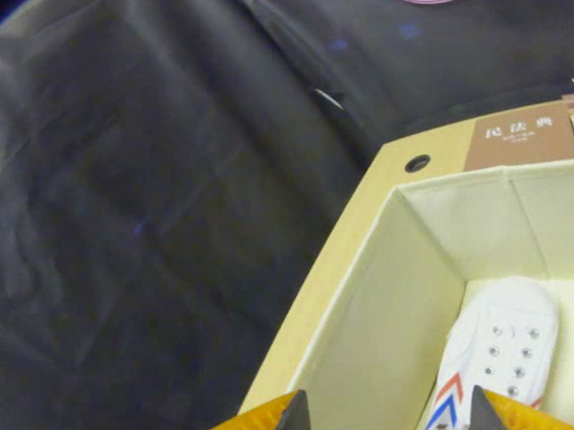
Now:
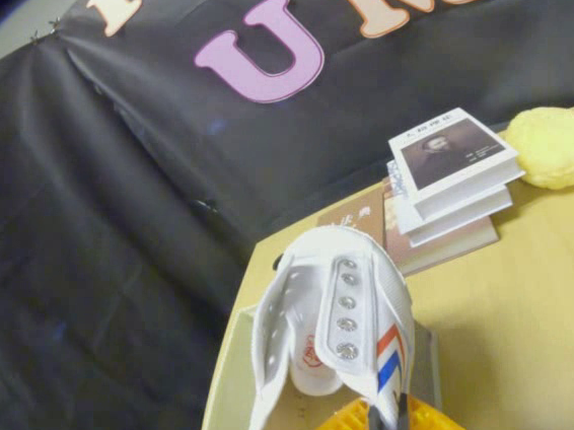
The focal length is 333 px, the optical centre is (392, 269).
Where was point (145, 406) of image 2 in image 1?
[210, 312]
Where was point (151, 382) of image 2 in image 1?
[226, 286]
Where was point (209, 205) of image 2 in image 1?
[340, 101]
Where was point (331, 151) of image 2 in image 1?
[497, 62]
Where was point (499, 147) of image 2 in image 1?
out of view
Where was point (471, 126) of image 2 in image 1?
out of view
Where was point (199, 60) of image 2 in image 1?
out of view
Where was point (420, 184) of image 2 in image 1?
out of view
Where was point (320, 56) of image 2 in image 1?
out of view
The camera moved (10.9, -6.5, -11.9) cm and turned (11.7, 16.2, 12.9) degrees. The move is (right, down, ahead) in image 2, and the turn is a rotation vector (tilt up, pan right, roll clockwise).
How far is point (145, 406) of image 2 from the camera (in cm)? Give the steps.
In image 1: (210, 312)
Lens distortion: too large to triangulate
Depth ≈ 58.8 cm
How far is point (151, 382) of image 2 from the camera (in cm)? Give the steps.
In image 1: (226, 286)
Lens distortion: too large to triangulate
Depth ≈ 63.6 cm
